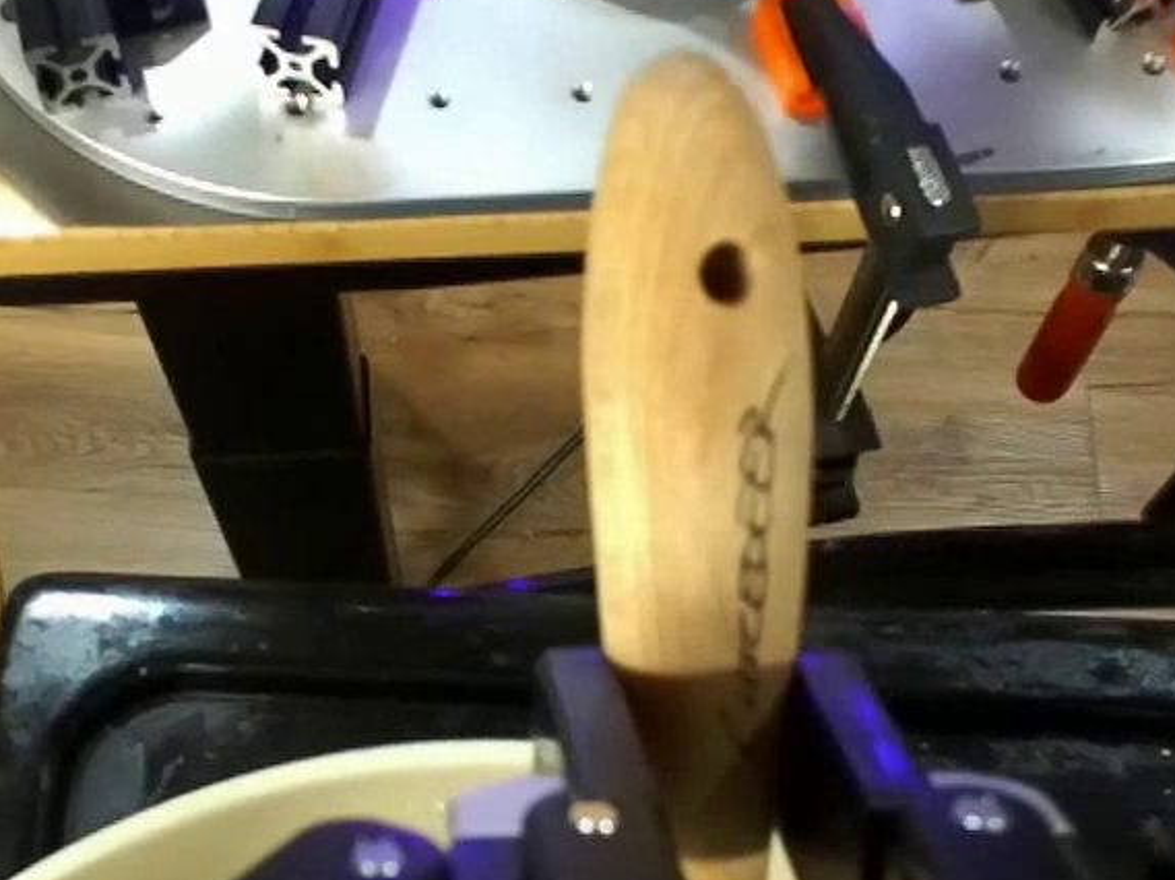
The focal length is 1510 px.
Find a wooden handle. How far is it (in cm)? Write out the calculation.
Location: (699, 337)
Opposite edges: (591, 507), (808, 507)
Size in the image = 808 - 591 = 217 px
Real size ≈ 2.3 cm
Distance from the camera = focal length × real size / size in the image = 1510 × 2.3 / 217 = 16.0 cm
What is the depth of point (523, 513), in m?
1.375
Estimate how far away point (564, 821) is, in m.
0.130
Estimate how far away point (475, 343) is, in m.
1.441
